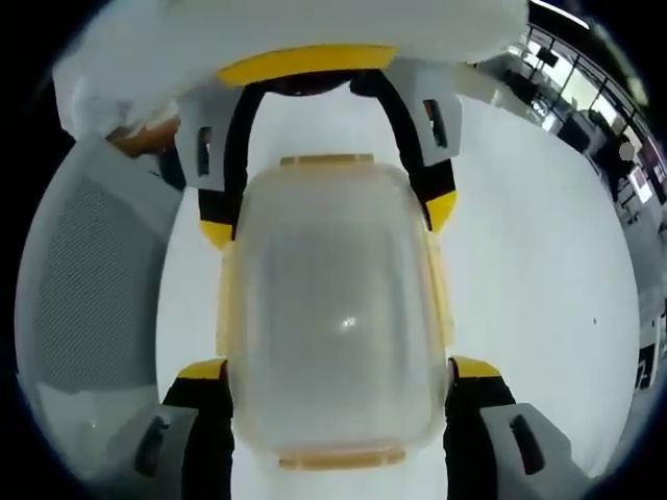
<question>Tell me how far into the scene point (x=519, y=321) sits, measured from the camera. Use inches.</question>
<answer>6.4 inches</answer>
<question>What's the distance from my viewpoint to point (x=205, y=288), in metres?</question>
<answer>0.177 metres</answer>
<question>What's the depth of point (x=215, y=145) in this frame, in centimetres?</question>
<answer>7.3 centimetres</answer>
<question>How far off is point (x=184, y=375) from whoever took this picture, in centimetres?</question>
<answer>7.1 centimetres</answer>
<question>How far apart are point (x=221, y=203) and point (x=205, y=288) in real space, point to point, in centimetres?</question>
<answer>11.6 centimetres</answer>
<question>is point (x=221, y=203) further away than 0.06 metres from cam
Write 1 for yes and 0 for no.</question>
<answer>1</answer>
